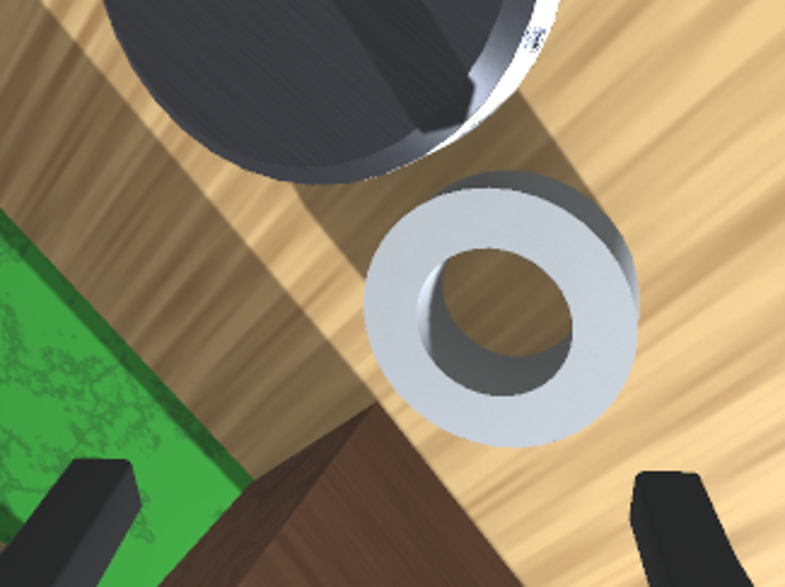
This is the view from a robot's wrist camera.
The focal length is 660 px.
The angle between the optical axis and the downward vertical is 30°.
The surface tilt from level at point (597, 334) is 0°.
